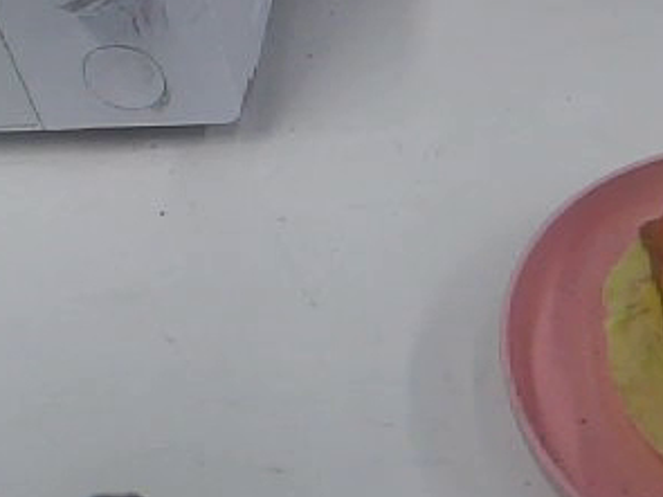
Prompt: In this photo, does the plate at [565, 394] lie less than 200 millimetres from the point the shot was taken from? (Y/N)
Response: N

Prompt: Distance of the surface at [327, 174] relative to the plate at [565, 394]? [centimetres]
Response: 17

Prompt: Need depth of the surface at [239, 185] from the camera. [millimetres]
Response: 535

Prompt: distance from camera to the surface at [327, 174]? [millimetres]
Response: 532

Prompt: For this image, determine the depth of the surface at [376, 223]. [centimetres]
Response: 51

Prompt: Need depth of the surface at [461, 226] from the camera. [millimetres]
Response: 497

